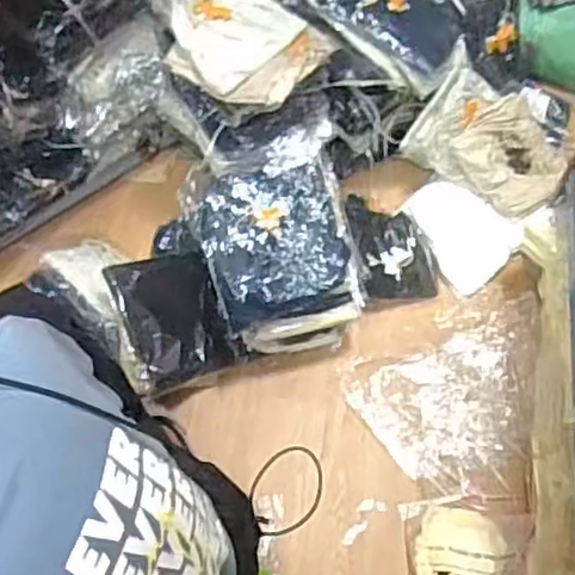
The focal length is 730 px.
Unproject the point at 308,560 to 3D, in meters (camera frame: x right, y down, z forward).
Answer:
(0.042, 0.544, 1.430)

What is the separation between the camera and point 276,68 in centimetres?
148.7

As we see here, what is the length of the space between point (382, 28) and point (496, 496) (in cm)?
105.2

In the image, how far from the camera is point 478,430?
1.56 m

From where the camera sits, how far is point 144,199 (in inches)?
75.97

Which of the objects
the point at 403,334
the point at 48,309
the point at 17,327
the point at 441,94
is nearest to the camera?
the point at 17,327

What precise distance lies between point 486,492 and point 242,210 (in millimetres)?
758

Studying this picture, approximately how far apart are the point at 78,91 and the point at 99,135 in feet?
0.48

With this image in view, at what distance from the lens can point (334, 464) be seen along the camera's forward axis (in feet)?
5.04

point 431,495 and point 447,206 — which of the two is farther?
point 447,206

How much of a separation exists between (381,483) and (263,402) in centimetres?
30.5

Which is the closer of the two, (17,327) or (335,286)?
(17,327)

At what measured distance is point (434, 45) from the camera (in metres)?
1.71

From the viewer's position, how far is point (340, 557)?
1434 millimetres

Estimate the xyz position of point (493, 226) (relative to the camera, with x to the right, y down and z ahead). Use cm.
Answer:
(51.0, -15.1, 183.4)

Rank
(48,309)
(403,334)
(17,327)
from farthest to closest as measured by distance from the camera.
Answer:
(403,334), (48,309), (17,327)

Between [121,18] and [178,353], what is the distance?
72.1cm

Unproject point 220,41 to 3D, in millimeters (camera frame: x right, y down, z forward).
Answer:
(-136, -493, 1504)

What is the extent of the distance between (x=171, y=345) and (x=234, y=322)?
0.19 metres

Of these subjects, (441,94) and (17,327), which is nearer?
(17,327)

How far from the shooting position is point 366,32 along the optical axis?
5.455 ft

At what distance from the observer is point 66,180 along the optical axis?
179.7 cm

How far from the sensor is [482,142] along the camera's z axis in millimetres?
1871
